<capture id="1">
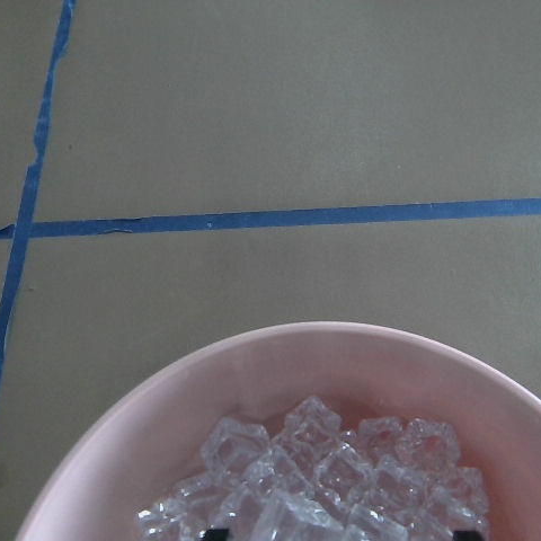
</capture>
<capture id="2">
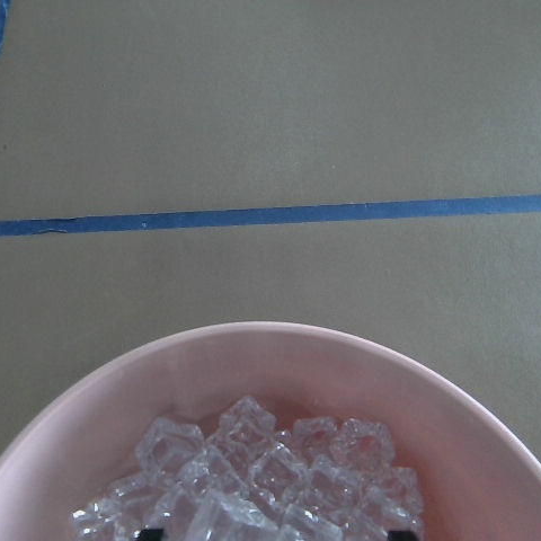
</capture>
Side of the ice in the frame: right.
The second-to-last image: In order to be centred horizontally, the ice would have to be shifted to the left.
